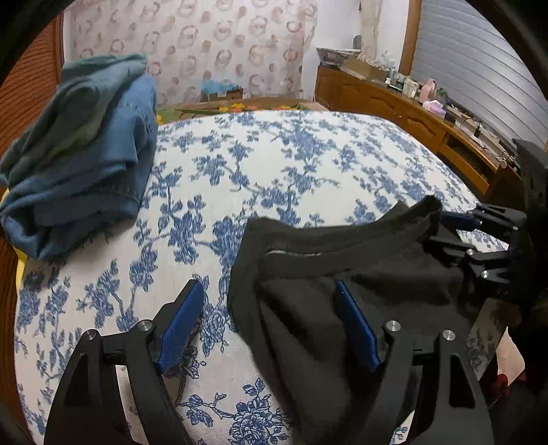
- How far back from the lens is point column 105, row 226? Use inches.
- 5.7 inches
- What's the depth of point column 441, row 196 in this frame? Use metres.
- 0.223 metres
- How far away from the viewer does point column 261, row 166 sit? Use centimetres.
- 21.4 centimetres
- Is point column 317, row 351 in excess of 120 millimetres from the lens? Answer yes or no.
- no
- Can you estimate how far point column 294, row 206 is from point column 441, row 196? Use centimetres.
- 22.8 centimetres
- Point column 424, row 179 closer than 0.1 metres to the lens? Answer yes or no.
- no
